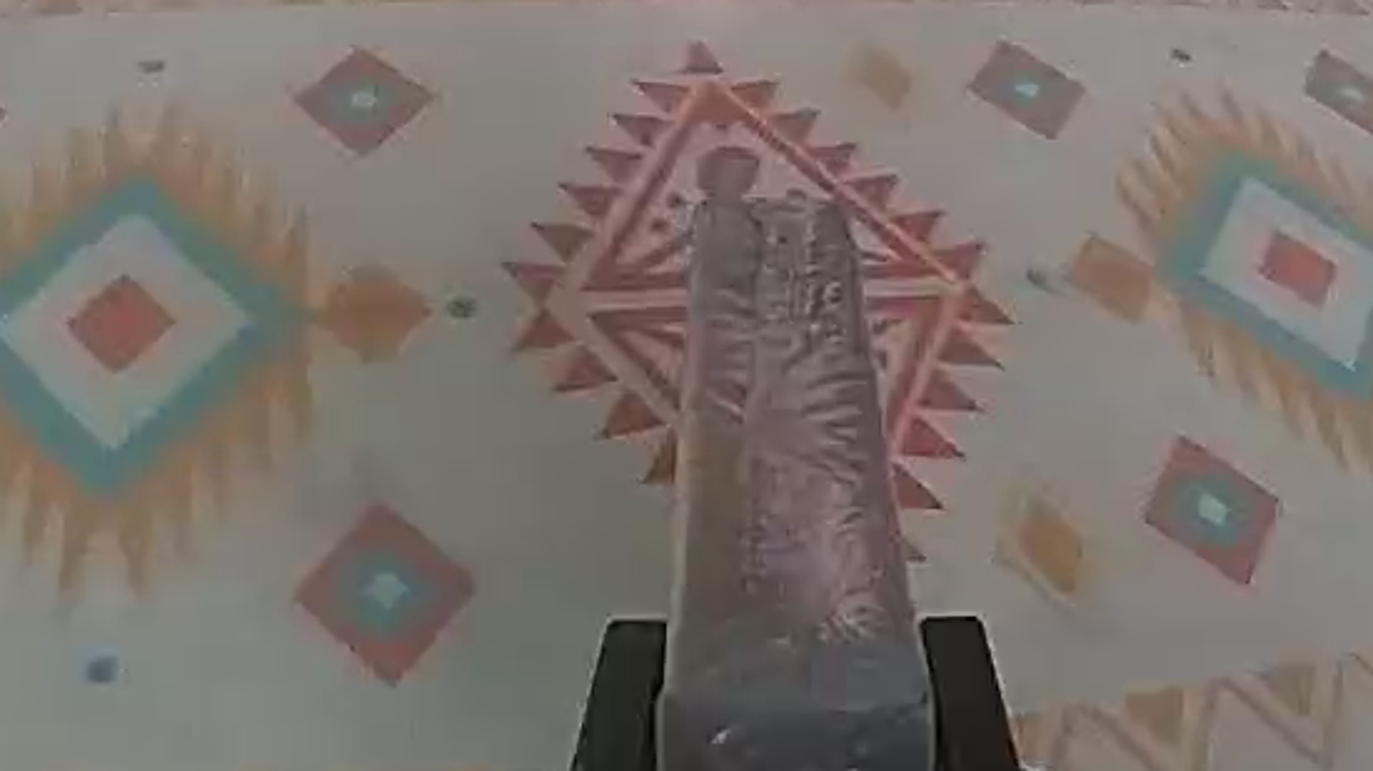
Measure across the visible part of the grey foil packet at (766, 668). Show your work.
Real size ≈ 1.7 cm
Opposite edges: (670, 668), (927, 668)
Size in pixels = 927 - 670 = 257 px
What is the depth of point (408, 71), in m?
0.25
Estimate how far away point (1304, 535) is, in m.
0.21
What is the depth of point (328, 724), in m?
0.17
